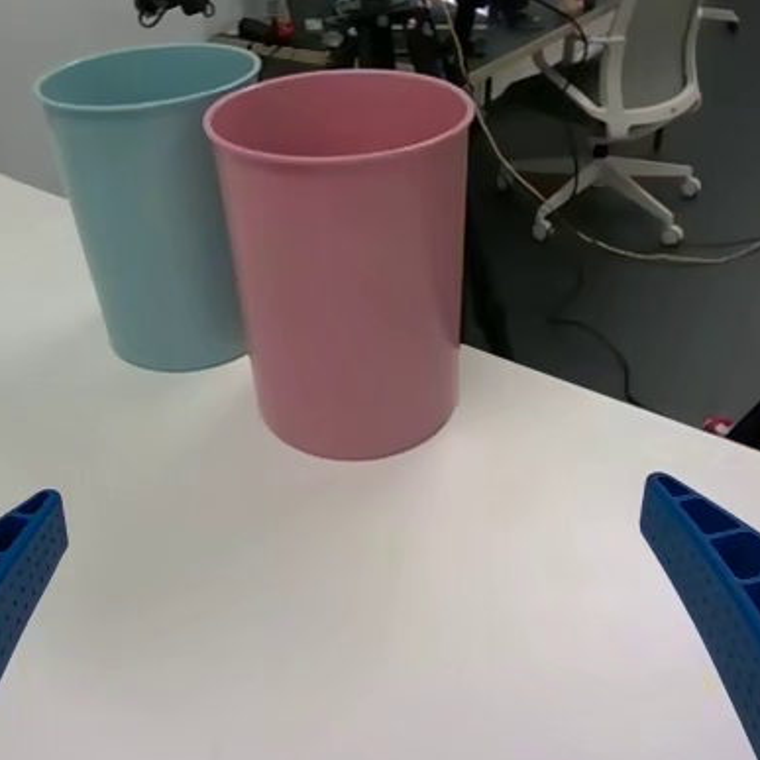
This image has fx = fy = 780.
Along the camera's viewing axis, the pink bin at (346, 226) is four hundred twenty-five millimetres out.
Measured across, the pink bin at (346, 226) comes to one hundred forty millimetres.
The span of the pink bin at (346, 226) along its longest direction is two hundred sixty-two millimetres.
